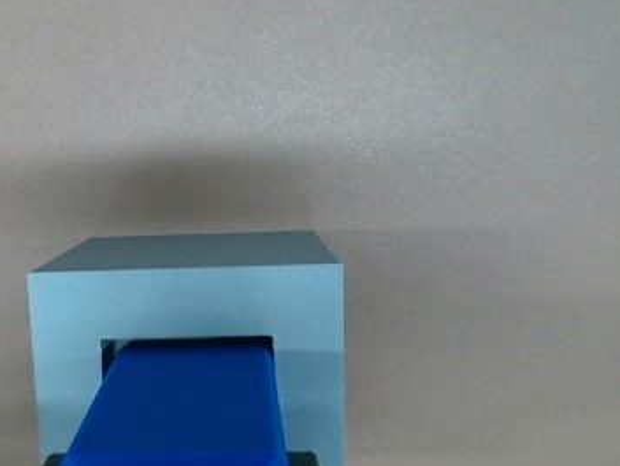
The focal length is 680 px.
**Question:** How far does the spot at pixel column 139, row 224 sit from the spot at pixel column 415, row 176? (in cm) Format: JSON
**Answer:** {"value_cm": 11.0}

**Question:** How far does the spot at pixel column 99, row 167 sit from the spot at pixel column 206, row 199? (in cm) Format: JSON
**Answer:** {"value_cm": 4.4}

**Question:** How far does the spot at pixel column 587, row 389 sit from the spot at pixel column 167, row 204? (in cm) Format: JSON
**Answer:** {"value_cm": 18.7}

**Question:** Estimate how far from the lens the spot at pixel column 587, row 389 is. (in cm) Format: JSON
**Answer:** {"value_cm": 29.0}

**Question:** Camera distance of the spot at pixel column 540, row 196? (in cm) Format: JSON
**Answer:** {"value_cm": 27.8}

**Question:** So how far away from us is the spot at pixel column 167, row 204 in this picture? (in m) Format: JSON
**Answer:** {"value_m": 0.264}

